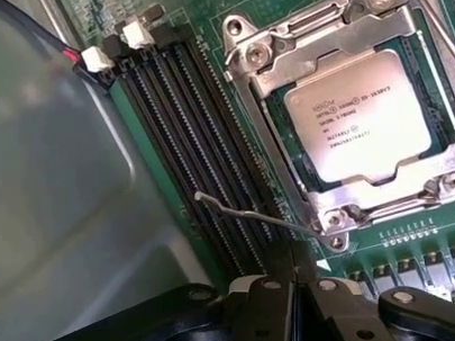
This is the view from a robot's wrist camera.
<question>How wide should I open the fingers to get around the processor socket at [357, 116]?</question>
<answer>Somewhere near 4.3 centimetres.</answer>
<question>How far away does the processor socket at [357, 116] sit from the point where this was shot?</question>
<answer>Its depth is about 15.6 centimetres.</answer>
